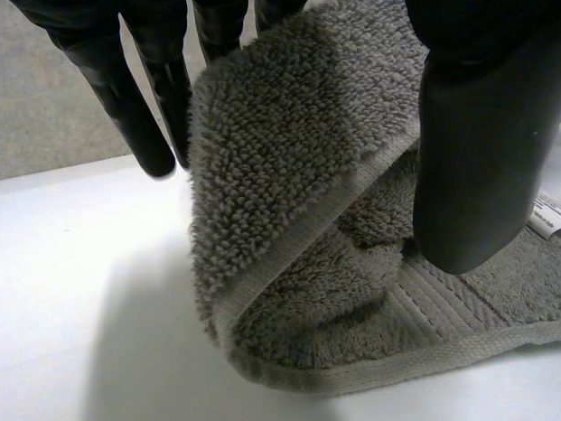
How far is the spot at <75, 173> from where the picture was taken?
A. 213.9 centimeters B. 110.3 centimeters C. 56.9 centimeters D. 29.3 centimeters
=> C.
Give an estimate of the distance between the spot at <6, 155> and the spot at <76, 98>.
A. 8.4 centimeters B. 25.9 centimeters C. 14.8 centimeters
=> C.
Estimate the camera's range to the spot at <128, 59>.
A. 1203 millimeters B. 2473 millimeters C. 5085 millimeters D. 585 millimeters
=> D.
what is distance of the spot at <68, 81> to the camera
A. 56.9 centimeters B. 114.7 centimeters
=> A.
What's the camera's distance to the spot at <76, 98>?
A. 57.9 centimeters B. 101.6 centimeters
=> A.
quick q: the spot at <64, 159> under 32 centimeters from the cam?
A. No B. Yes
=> A.
